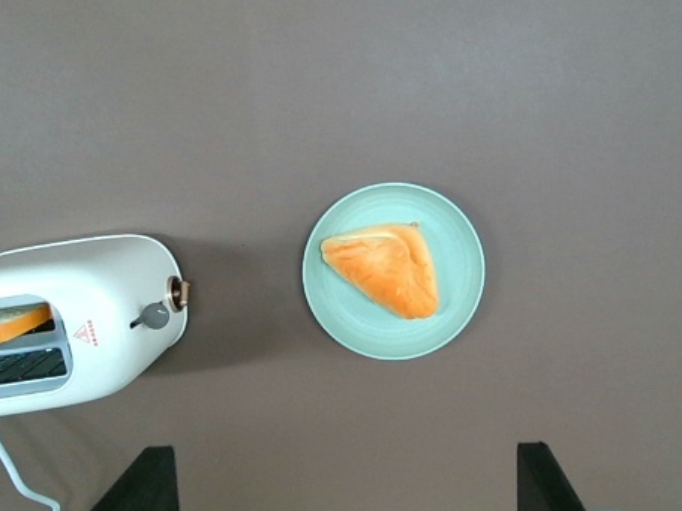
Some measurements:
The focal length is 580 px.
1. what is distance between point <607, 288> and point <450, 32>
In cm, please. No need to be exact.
approx 34 centimeters
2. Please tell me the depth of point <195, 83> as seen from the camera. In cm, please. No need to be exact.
The camera is 63 centimeters from point <195, 83>.
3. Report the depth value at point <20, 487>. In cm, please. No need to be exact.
Point <20, 487> sits about 68 centimeters away.
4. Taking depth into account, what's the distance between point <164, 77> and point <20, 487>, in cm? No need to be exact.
That's roughly 48 centimeters.
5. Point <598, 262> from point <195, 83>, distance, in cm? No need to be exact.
They're about 49 centimeters apart.
